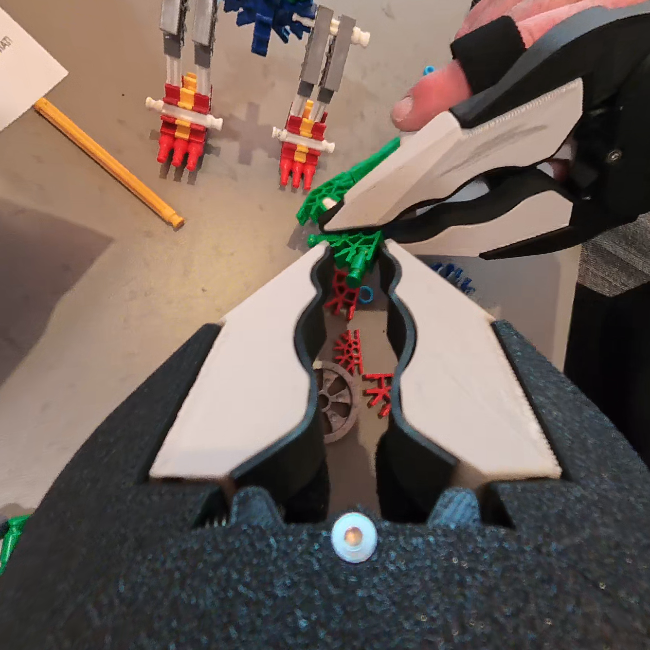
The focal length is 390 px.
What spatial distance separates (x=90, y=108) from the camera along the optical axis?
7.46 inches

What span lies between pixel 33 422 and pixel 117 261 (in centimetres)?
7.0

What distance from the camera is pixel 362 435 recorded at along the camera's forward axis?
0.202 m

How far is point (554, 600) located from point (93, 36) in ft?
0.891

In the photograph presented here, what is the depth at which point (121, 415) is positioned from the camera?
0.257 ft

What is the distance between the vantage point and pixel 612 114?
119 millimetres

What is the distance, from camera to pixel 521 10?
5.43 inches

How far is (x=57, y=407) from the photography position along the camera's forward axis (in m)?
0.171

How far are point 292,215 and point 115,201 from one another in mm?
82

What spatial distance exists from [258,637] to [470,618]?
0.077ft

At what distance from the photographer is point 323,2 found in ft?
0.770

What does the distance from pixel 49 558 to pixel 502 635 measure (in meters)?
0.058

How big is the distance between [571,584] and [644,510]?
20 mm

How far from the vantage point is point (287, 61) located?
22.2 cm

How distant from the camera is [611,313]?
12.38 inches

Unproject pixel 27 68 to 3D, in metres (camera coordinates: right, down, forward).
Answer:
(-0.077, -0.069, 0.104)

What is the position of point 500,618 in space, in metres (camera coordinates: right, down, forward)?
(0.020, 0.032, 0.046)

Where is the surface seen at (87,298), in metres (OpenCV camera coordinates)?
(-0.100, -0.014, 0.179)
